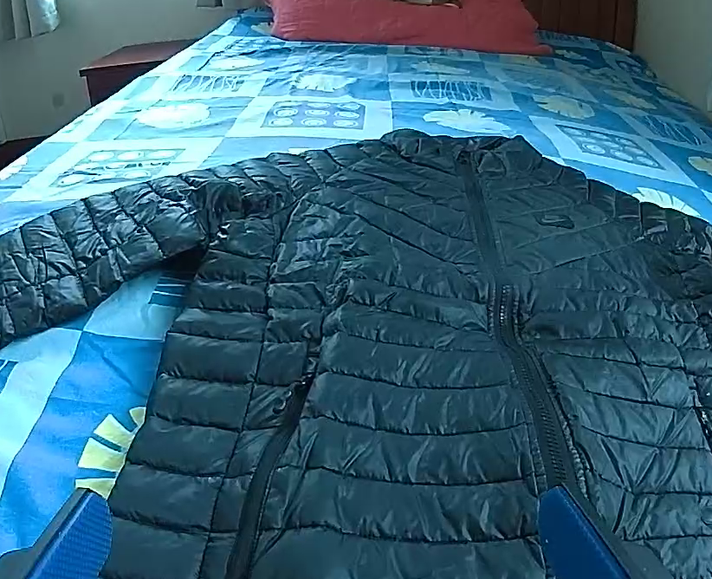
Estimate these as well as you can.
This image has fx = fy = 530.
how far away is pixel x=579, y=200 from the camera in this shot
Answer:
55 cm.
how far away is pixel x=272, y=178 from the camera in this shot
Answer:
52 cm.
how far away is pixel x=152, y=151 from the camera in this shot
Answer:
66 cm.
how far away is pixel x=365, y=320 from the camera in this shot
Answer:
35 cm.
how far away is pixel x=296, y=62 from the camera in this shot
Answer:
109 cm.
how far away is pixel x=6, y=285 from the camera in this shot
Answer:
37 cm.
